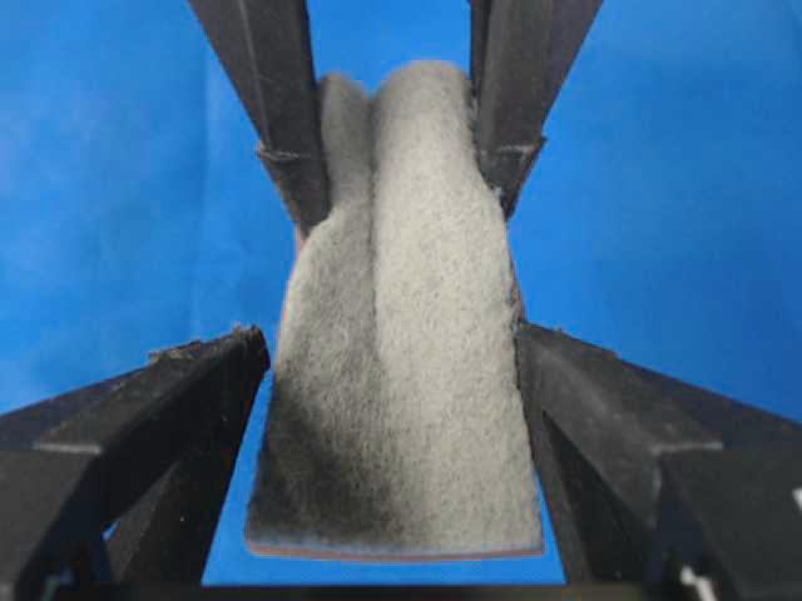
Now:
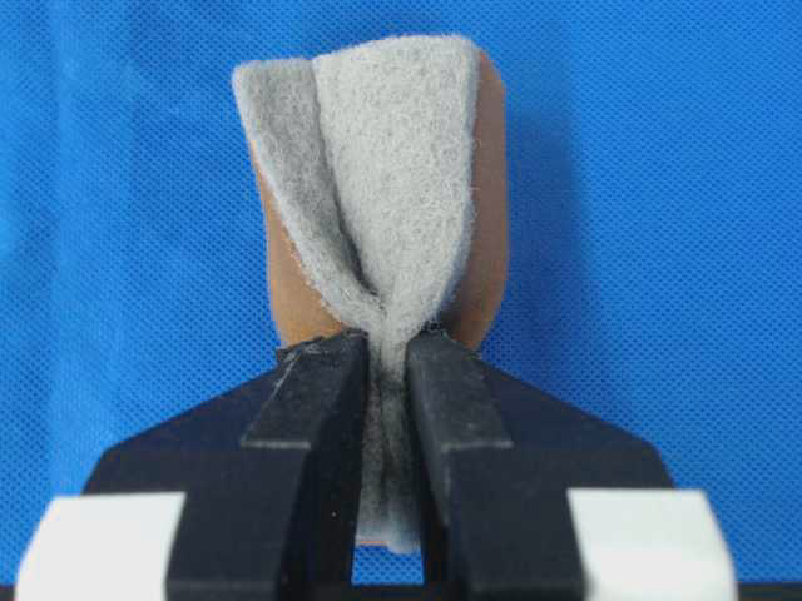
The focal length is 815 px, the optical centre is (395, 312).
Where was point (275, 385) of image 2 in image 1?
on the gripper
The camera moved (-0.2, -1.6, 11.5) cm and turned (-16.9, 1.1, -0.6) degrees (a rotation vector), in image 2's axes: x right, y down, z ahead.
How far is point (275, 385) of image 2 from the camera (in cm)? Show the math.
In image 1: it moves with the camera, so can't triangulate
Estimated depth ≈ 10.8 cm
